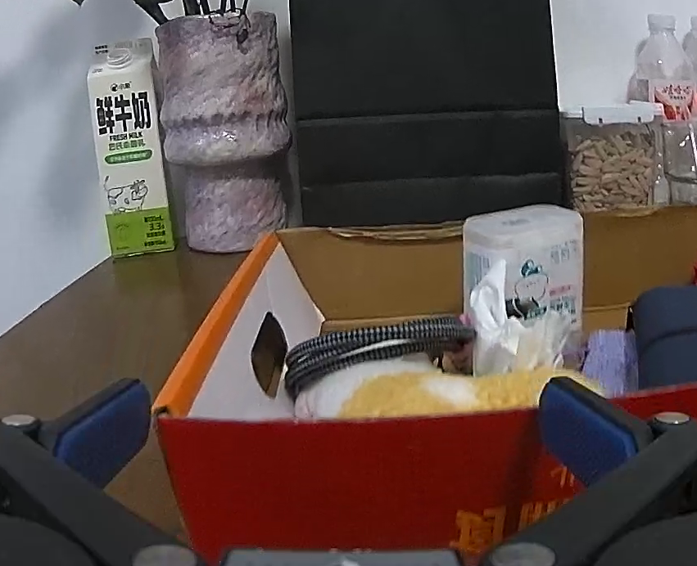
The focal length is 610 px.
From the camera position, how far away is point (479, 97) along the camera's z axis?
56.0cm

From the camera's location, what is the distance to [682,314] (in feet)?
0.953

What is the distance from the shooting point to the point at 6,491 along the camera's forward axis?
0.081 metres

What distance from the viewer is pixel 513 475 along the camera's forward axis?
0.570 ft

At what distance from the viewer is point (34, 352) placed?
0.408 metres

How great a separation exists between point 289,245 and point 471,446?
0.246 m

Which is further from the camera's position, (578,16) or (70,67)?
(70,67)

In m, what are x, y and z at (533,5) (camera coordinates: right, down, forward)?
(0.178, -0.263, 0.523)

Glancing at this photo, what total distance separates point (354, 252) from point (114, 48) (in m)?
0.415

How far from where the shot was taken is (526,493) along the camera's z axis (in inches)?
6.95

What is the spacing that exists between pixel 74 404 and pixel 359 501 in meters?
0.229

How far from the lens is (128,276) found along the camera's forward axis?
1.910ft

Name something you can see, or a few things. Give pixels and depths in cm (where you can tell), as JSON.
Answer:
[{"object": "white tissue pack", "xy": [523, 270], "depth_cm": 30.4}, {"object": "box", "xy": [351, 470], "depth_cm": 17.5}, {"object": "coiled cable", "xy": [376, 348]}]

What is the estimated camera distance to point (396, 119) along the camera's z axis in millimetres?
575

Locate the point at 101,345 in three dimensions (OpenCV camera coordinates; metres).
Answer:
(-0.179, 0.048, 0.421)

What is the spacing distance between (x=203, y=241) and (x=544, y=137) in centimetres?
36.5

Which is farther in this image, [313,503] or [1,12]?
[1,12]

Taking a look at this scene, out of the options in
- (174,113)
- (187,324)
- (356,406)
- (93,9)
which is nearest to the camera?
(356,406)
